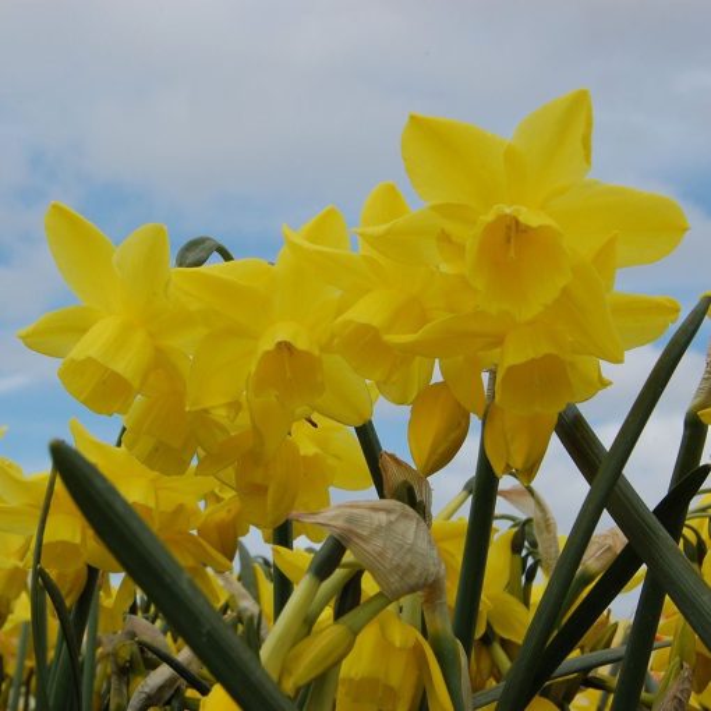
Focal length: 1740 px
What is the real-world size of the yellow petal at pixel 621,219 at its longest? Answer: about 30 millimetres
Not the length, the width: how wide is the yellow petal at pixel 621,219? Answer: about 17 millimetres
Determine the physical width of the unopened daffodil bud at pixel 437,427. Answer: about 13 millimetres
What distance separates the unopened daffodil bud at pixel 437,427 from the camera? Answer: about 387 millimetres
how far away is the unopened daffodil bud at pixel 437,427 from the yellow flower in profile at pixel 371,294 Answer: about 33 millimetres
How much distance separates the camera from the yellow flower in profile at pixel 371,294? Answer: about 380 millimetres
